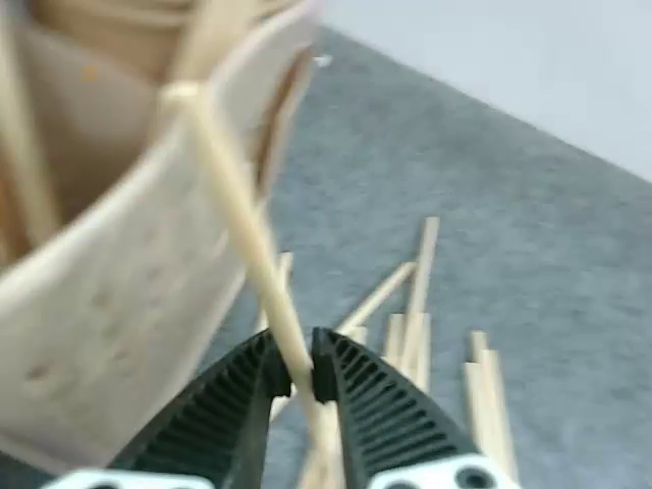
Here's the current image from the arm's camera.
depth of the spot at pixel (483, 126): 0.389 metres
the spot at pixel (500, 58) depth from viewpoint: 0.383 metres
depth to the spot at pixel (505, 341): 0.267 metres
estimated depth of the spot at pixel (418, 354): 0.258 metres
